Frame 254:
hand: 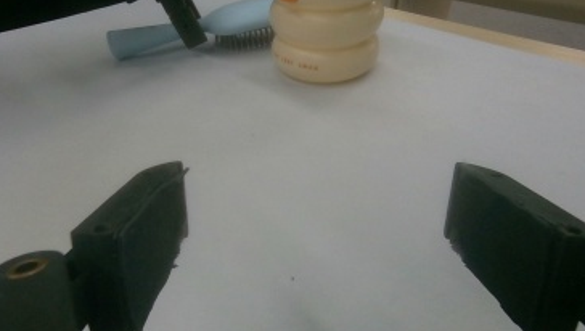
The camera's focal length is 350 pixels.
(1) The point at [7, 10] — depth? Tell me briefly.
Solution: I'd estimate 55.2 cm.
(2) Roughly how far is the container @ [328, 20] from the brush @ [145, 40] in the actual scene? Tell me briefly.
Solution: Approximately 20.6 cm.
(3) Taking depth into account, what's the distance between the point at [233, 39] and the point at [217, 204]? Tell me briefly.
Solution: The distance is about 25.4 cm.
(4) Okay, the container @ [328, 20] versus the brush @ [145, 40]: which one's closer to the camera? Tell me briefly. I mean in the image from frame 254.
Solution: The container is closest.
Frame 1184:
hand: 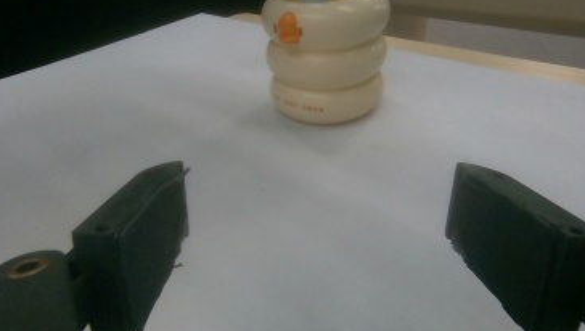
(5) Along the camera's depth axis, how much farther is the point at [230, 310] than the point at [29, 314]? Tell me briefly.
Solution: My estimate is 12.5 cm.
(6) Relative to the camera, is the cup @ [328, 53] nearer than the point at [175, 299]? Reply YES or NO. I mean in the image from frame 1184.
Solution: NO
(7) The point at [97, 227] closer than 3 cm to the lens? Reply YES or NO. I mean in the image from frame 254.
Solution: NO
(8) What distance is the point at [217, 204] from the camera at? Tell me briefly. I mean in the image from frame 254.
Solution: That's 21.3 cm.
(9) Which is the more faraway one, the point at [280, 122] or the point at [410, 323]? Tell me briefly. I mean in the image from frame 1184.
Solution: My answer is the point at [280, 122].
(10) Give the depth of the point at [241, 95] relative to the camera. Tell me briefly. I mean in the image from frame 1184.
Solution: 35.6 cm, roughly.
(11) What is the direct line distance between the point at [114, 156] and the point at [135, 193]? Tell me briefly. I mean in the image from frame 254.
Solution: About 19.7 cm apart.
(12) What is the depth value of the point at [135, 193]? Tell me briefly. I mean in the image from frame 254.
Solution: I'd say 7.6 cm.
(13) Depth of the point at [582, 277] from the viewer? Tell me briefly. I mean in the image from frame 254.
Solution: The camera is 6.8 cm from the point at [582, 277].
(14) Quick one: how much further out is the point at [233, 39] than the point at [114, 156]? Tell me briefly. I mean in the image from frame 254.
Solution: 15.0 cm farther.
